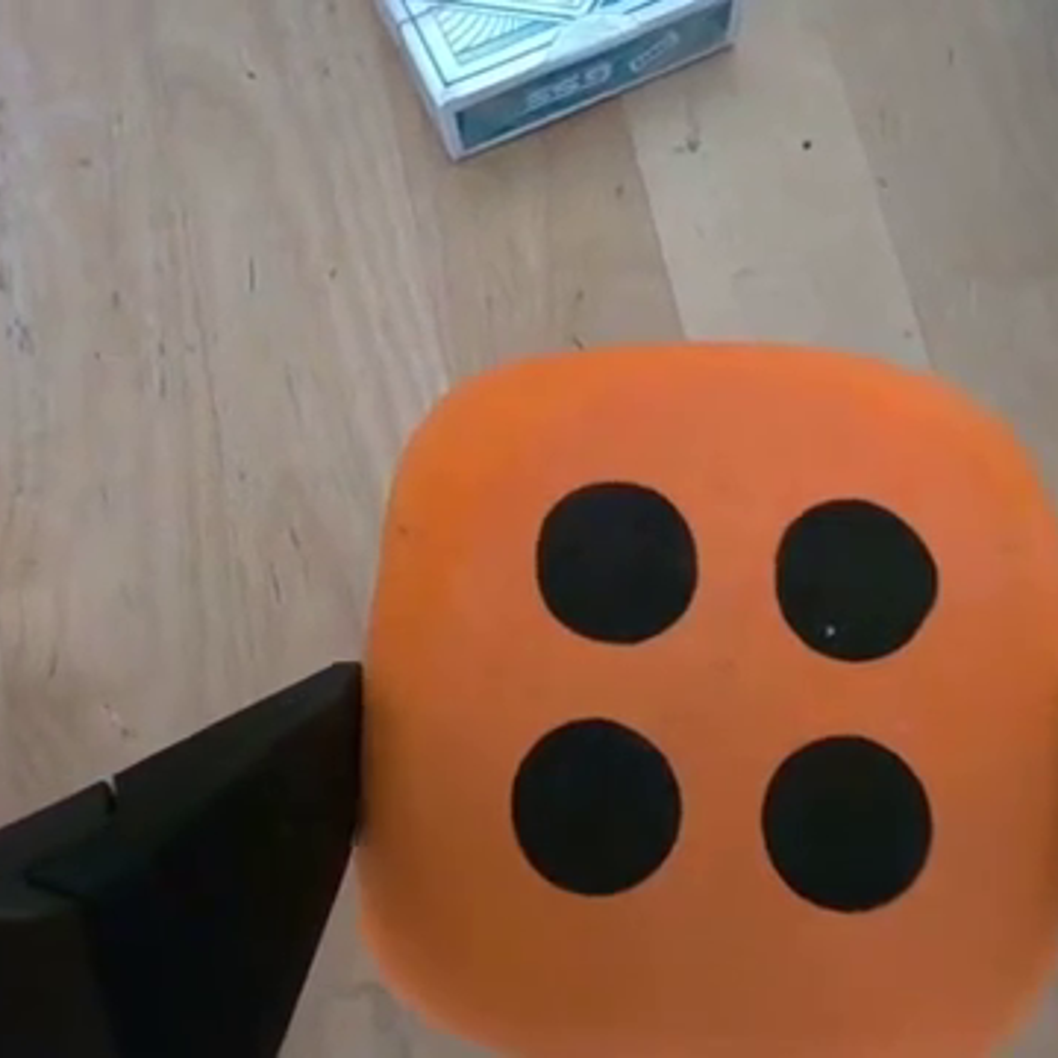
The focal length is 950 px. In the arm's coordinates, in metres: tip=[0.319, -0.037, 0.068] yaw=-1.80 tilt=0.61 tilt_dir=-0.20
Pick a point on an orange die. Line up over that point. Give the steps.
Orange die: at (709, 692)
Where the gripper would land: (710, 694)
Error right in the image ≈ -0.001 m
Error up in the image ≈ -0.001 m
Image right, in the arm's axes = (cos(yaw), sin(yaw)) = (cos(-1.80), sin(-1.80)) = (-0.227, -0.974)
Image up, in the arm's axes = (-sin(yaw), cos(yaw)) = (0.974, -0.227)
Move = error right × image right + error up × image up = -0.001 × (-0.227, -0.974) + (-0.001) × (0.974, -0.227) = (-0.001, 0.001) m
Target = tip + move = (0.319, -0.037) + (-0.001, 0.001) = (0.318, -0.036) m
Distance to move = √((-0.001)² + 0.001²) = 0.001 m
Lined up to begin with (within 0.02 m)? 0.001 < 0.02, so yes
